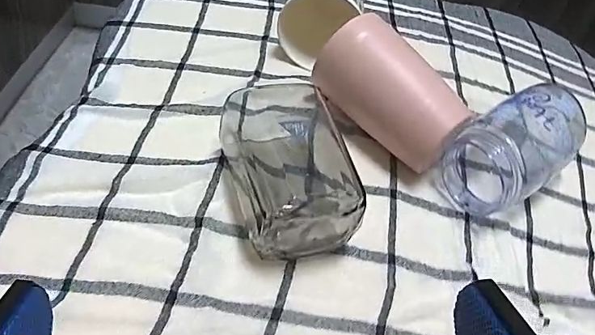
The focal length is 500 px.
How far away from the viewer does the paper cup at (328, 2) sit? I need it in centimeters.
Roughly 37.8 cm
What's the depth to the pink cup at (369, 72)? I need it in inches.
Roughly 13.2 in
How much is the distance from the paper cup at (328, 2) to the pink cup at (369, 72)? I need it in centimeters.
Roughly 7.7 cm
